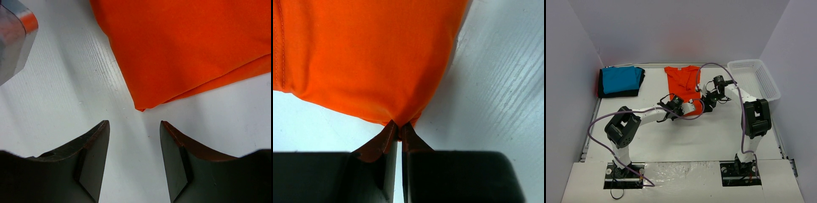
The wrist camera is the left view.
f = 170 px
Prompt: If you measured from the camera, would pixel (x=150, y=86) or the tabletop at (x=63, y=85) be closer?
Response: pixel (x=150, y=86)

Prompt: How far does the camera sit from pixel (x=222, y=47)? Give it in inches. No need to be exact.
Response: about 7 in

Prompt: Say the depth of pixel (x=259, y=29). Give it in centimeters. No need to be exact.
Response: about 16 cm

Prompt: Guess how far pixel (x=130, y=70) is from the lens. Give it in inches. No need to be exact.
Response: about 7 in

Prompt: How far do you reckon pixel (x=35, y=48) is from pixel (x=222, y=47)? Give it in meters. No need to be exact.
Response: about 0.23 m

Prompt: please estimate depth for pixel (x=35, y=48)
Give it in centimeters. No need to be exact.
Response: about 22 cm

